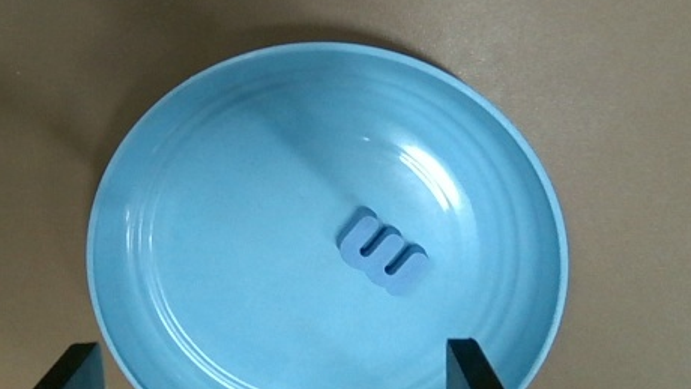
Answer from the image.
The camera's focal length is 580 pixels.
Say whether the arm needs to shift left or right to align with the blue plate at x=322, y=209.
right

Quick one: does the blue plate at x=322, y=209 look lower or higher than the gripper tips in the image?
higher

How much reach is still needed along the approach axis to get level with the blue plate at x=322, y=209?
approx. 3 in

